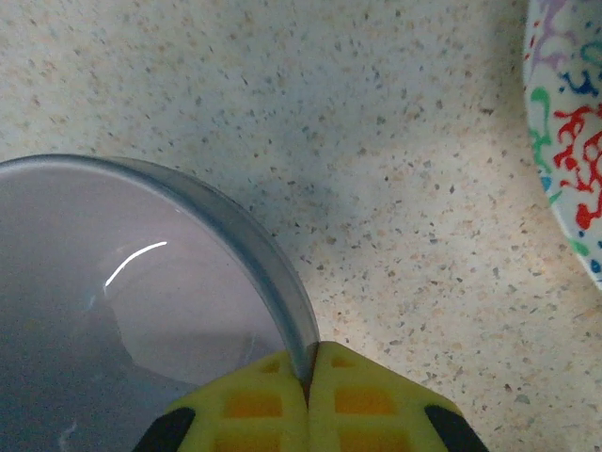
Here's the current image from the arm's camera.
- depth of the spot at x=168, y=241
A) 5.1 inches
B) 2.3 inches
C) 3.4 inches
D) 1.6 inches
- A
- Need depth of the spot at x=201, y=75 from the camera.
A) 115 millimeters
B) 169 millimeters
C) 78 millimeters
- B
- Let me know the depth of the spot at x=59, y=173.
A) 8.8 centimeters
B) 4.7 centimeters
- A
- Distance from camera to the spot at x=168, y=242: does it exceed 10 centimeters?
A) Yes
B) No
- A
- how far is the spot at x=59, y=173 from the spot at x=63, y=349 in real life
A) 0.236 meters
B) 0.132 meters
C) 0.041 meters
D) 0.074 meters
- D
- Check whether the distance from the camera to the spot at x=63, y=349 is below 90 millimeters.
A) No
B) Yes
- A
